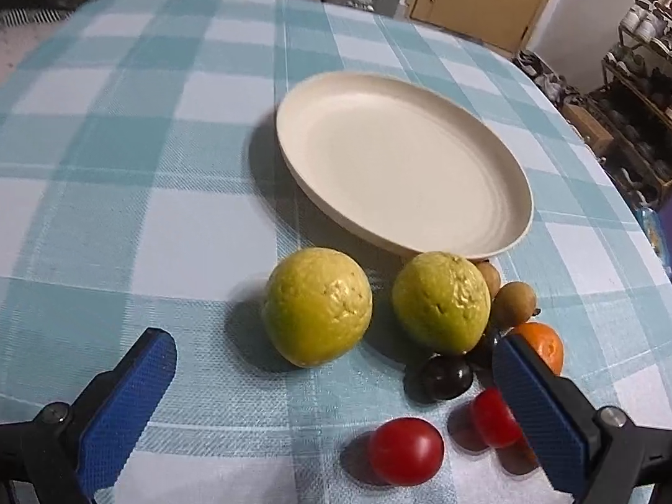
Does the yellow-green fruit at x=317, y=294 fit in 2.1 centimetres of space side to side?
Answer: No
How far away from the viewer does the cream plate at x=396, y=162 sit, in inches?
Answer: About 11.1 inches
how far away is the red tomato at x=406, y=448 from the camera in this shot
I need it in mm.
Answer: About 130 millimetres
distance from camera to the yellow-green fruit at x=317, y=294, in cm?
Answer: About 14.5 centimetres
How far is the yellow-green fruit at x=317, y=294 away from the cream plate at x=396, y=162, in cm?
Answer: About 16.3 centimetres
